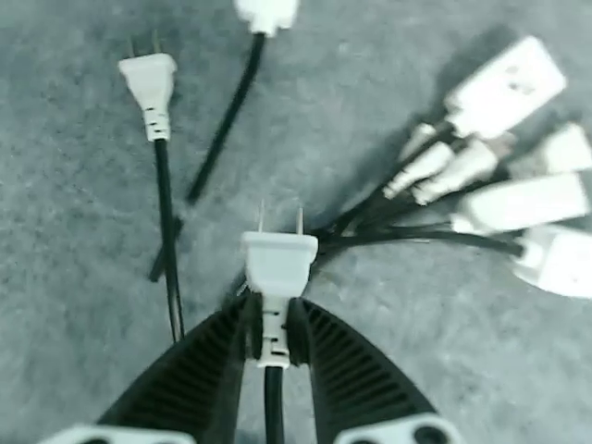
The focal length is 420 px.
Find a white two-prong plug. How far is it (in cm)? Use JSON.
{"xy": [280, 258], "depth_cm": 13.0}
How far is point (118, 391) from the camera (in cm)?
20.9
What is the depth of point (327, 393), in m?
0.09
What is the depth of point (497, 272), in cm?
21.6
